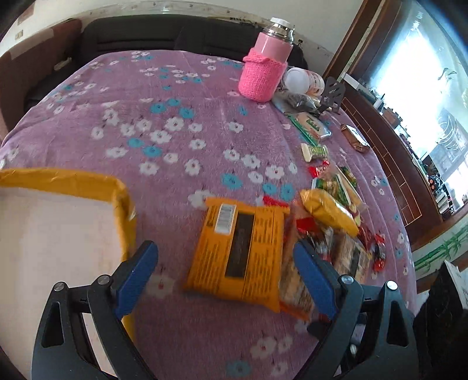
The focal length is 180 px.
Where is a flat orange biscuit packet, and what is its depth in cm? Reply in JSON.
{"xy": [242, 248], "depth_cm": 13.7}
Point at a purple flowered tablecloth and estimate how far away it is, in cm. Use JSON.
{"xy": [181, 152], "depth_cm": 20.6}
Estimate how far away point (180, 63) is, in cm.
36.4
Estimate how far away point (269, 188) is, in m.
0.21
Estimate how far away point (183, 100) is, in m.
0.24
